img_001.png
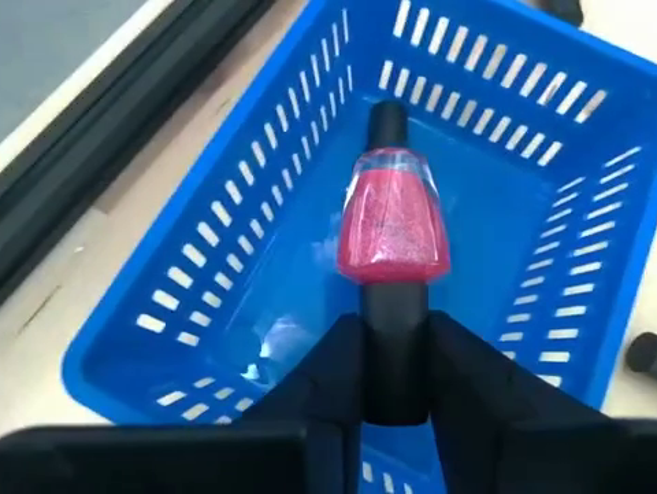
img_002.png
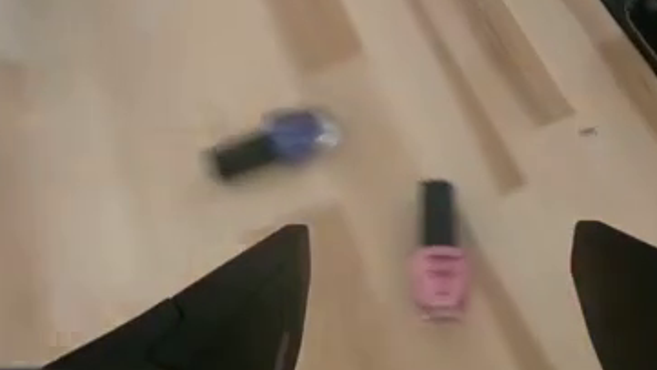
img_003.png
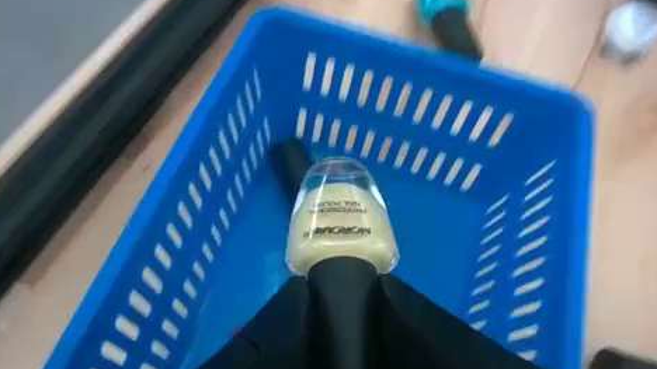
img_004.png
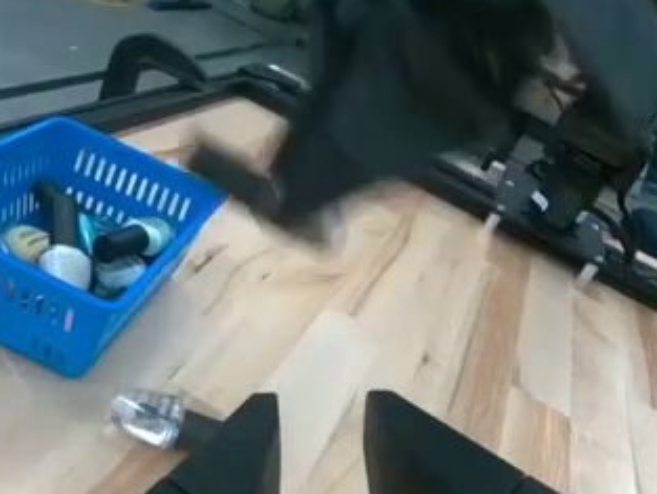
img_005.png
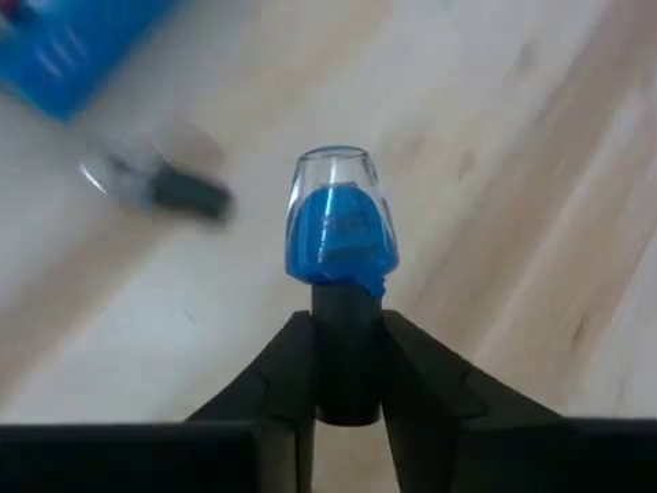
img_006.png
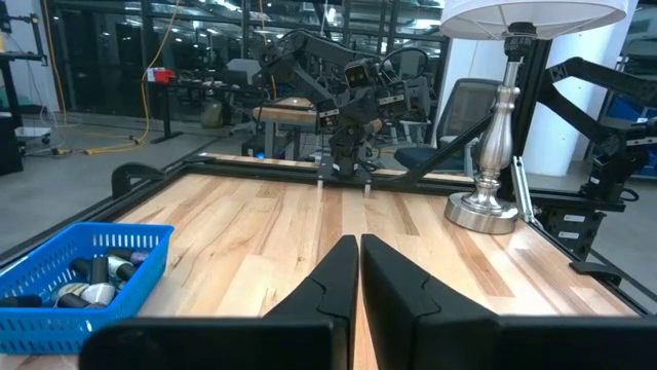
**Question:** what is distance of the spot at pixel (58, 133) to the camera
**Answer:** 4.392 m.

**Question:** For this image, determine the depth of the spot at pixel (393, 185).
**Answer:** 0.771 m.

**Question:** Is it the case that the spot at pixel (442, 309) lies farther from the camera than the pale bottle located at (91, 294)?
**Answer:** No.

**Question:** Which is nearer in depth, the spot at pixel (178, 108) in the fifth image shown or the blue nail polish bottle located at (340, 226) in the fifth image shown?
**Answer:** The blue nail polish bottle located at (340, 226) in the fifth image shown.

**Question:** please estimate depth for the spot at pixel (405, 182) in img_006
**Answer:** 0.769 m.

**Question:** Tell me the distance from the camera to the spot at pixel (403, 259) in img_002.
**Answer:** 0.276 m.

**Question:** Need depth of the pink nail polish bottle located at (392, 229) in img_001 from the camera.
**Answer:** 0.099 m.

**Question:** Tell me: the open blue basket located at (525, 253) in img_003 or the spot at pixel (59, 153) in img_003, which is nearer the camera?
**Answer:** The open blue basket located at (525, 253) in img_003.

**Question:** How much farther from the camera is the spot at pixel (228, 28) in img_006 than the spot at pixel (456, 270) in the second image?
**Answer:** 4.372 m.

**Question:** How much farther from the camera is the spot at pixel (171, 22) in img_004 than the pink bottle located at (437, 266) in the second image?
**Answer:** 4.196 m.

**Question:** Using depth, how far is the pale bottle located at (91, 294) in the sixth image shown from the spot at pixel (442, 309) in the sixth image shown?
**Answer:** 0.370 m.

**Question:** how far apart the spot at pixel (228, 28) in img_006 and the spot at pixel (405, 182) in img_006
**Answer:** 4.737 m.

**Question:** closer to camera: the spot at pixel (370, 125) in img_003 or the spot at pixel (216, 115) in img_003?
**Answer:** The spot at pixel (216, 115) in img_003.

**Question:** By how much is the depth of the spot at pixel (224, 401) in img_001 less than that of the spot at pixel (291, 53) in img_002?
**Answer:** 0.200 m.

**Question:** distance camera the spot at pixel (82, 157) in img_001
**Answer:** 0.160 m.

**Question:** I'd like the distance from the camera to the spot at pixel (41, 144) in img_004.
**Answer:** 0.381 m.

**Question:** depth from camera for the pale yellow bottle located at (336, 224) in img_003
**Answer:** 0.107 m.

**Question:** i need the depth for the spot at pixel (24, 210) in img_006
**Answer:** 2.443 m.

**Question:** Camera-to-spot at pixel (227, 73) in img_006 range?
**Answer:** 4.668 m.

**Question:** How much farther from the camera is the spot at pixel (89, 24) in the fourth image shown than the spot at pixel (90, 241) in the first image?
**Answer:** 3.715 m.

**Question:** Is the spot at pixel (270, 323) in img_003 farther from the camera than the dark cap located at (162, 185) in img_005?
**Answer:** No.

